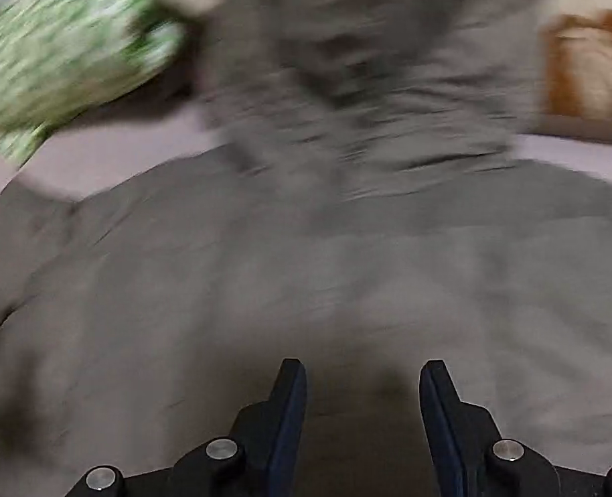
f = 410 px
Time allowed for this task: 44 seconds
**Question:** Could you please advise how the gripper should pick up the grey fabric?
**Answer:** Gently pinch a fold and lift slowly.

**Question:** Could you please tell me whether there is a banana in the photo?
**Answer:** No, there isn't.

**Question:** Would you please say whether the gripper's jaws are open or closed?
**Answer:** They are open.

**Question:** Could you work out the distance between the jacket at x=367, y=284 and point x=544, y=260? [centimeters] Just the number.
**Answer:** 9.8

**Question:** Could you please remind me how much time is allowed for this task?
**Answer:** The time allowed for this task is 44 seconds.

